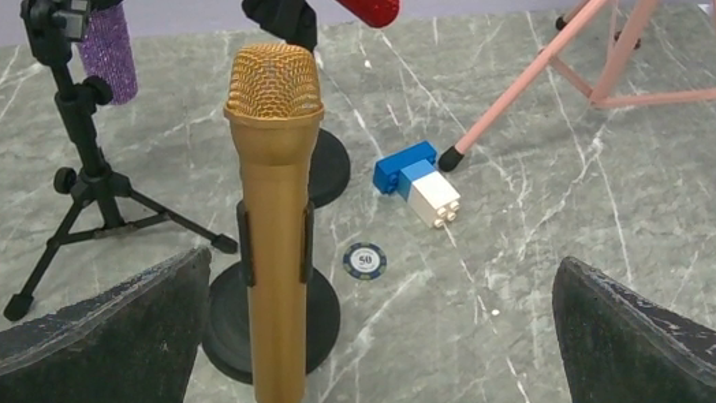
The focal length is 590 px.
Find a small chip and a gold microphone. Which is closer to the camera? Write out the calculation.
Small chip: at (365, 261), depth: about 54.3 cm
Gold microphone: at (276, 232), depth: about 31.3 cm
Comparison: 31.3 < 54.3
Closer: gold microphone
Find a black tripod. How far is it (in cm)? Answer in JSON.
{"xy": [96, 187], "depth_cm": 45.4}
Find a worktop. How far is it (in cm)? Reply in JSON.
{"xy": [592, 219], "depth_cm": 62.4}
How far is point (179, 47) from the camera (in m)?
0.698
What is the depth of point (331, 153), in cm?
60.7
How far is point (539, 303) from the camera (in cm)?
54.6
